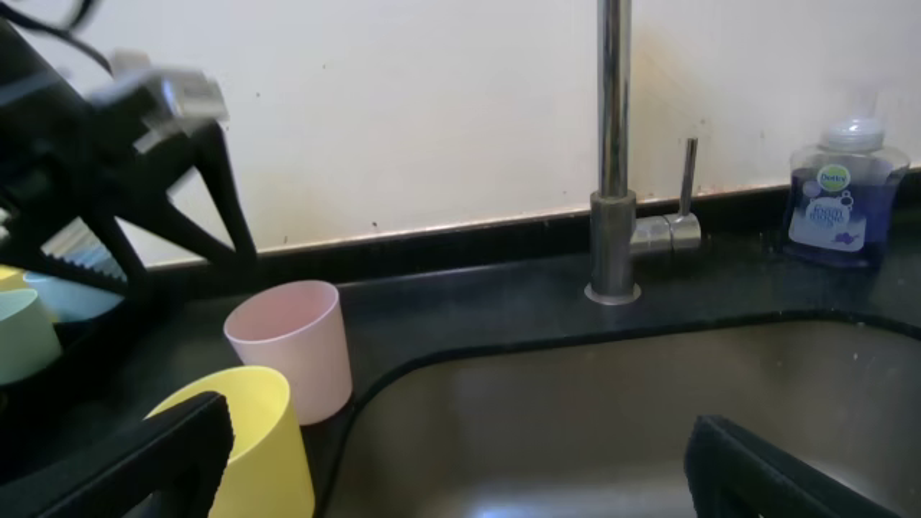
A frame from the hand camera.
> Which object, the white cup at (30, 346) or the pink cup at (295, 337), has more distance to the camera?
The white cup.
